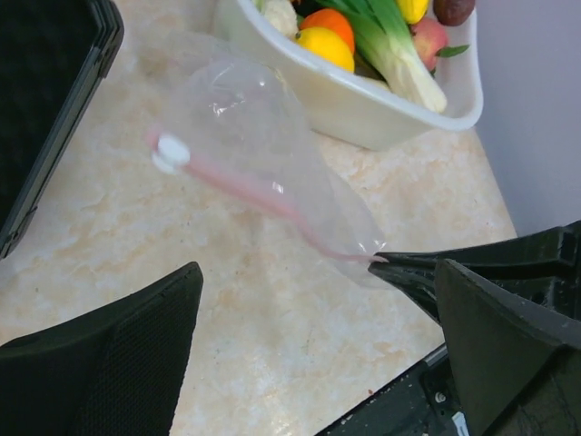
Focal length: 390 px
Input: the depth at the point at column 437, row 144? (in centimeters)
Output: ~65 cm.
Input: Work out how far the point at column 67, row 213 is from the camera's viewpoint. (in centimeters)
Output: ~38 cm.
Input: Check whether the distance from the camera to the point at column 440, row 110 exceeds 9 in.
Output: Yes.
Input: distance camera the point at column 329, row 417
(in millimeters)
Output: ~444 mm.
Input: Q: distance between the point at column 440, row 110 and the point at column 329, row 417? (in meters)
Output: ~0.40 m.
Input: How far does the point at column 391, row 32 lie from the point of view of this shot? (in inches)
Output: ~19 in.
